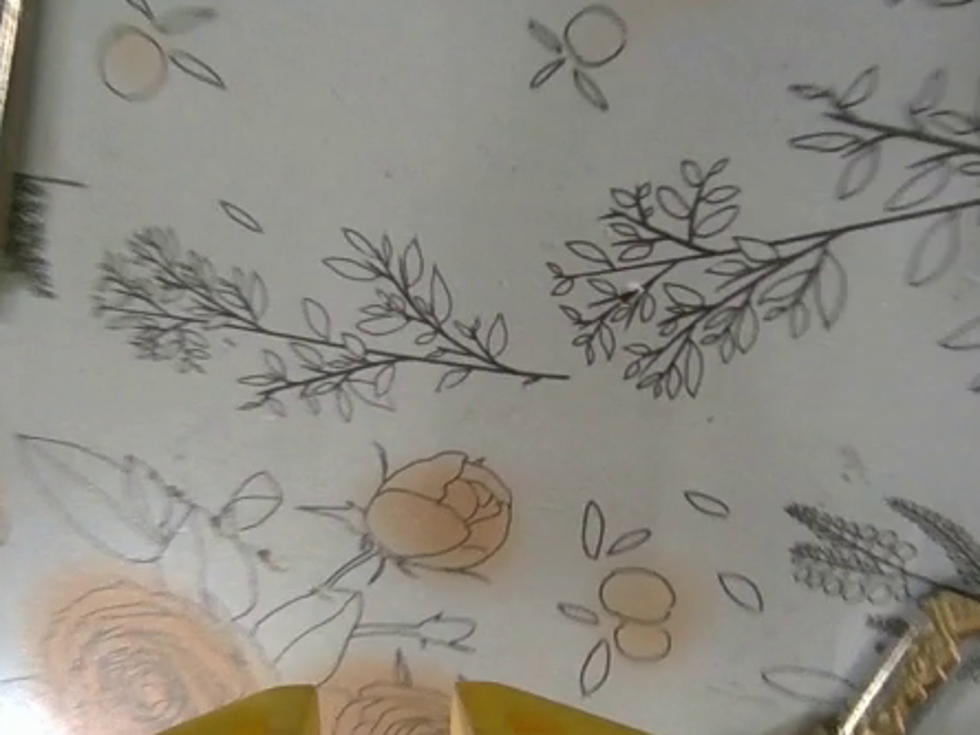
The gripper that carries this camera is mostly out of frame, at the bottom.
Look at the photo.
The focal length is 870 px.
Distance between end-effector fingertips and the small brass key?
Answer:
~2.4 inches
